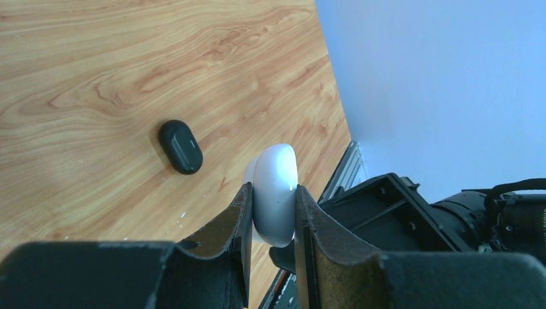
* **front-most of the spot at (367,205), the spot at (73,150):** spot at (367,205)
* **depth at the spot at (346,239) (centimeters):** 8
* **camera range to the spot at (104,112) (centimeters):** 27
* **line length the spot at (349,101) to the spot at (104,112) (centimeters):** 67
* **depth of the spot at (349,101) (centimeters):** 81
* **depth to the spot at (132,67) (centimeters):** 29
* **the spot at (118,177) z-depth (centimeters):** 27
